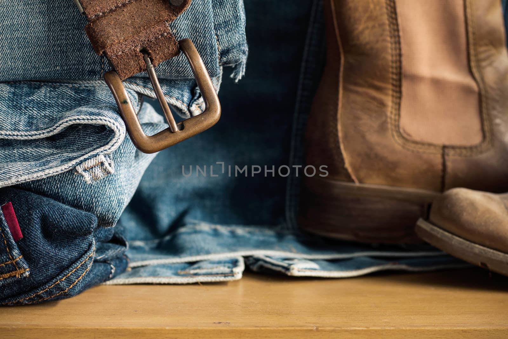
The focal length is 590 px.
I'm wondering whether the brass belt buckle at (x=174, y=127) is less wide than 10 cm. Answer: Yes.
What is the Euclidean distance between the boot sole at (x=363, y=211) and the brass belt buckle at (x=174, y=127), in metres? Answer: 0.174
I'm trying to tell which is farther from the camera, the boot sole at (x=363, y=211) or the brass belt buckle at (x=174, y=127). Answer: boot sole
